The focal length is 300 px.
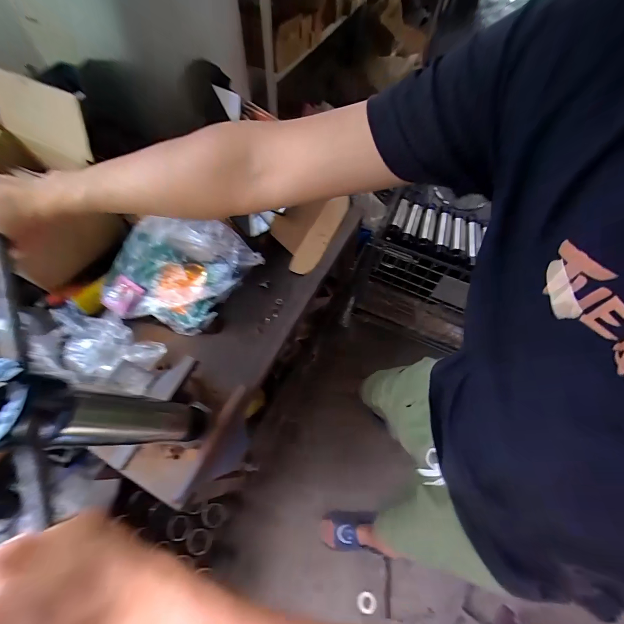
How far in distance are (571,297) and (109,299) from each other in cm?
87.9

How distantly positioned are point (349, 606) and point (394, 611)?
17.5 cm

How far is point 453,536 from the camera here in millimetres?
505

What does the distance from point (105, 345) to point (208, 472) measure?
40.3cm

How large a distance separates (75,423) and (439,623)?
4.776 feet

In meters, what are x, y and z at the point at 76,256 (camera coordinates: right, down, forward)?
(-0.589, -0.139, 0.756)

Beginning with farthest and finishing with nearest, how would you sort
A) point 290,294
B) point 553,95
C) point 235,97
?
point 235,97
point 290,294
point 553,95

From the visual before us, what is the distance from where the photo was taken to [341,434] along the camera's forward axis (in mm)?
1350

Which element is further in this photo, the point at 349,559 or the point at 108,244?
the point at 349,559

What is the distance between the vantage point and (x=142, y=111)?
3.136ft

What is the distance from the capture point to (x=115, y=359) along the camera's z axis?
698mm

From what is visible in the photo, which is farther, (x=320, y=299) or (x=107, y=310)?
(x=320, y=299)

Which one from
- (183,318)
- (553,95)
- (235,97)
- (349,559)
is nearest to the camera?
(553,95)

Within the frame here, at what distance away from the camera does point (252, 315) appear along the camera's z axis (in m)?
0.836

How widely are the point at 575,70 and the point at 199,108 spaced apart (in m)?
1.081

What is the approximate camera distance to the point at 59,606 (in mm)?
181

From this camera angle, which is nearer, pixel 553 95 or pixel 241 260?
pixel 553 95

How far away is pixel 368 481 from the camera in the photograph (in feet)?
4.180

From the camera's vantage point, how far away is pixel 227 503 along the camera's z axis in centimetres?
116.0

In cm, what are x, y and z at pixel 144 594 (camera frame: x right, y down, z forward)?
(-10.8, 18.2, 19.4)

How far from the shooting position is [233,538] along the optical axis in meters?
1.141

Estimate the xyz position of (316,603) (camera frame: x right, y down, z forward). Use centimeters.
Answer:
(1.7, 104.1, 107.7)

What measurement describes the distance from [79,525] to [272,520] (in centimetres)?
119.7
